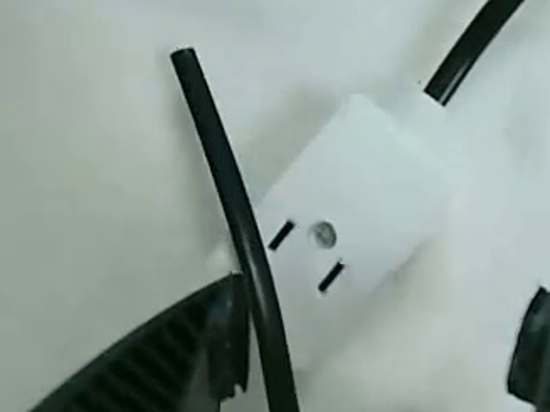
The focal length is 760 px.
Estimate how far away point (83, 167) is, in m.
0.182
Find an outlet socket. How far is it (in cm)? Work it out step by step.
Location: (354, 202)
Edge pixels: (288, 166), (401, 264)
Apparent size = sqrt((401 - 288)^2 + (264 - 166)^2) = 150 px
Physical size ≈ 3.1 cm
Distance = focal length * physical size / apparent size = 760 * 3.1 / 150 = 15.7 cm
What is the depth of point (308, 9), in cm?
16.7
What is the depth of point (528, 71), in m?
0.156
